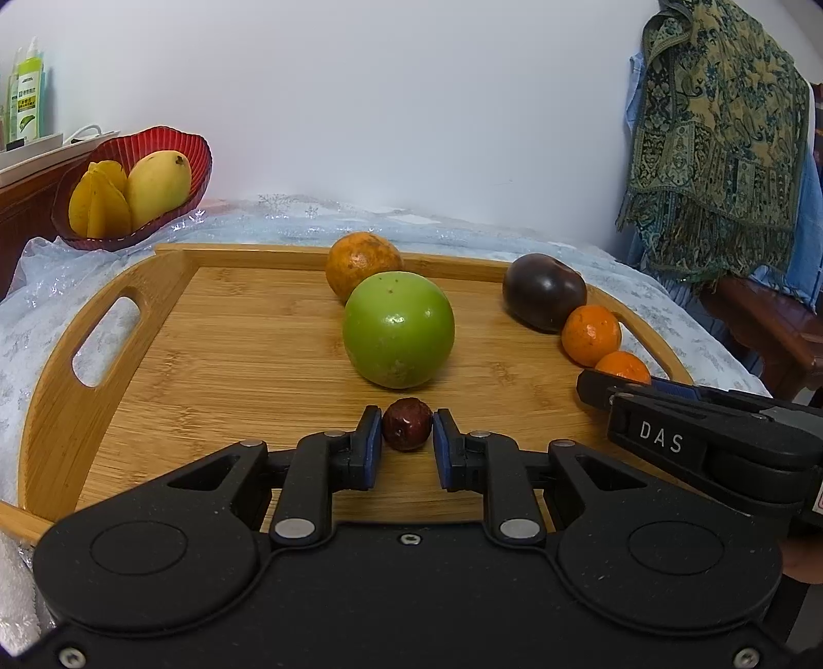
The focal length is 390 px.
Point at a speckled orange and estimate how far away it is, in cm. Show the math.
Position in the image: (358, 256)
Edges: (327, 279), (390, 243)
Span in the image = √((390 − 327)² + (279 − 243)²) = 73 px
Real span ≈ 4.7 cm
Distance from the camera = focal length × real span / span in the image = 390 × 4.7 / 73 = 25.1 cm
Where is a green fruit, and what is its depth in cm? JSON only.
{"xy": [398, 323], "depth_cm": 17.5}
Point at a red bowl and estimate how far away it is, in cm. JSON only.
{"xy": [124, 150], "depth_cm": 38.1}
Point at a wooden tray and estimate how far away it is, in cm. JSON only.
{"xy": [232, 351], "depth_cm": 20.5}
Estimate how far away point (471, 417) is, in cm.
19.2
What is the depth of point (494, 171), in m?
0.613
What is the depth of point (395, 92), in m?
0.527
